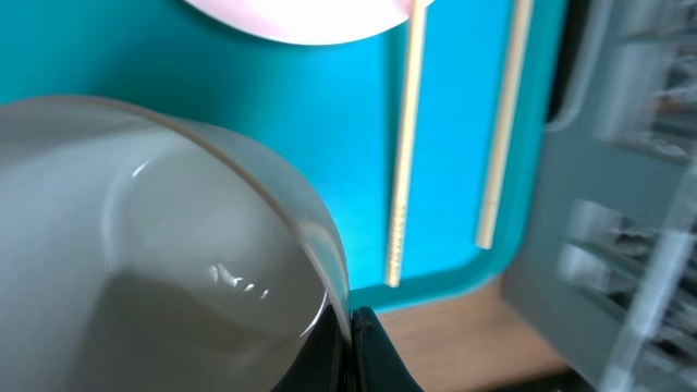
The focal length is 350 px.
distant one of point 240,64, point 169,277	point 240,64
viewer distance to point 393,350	0.069 m
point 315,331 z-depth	0.076 m
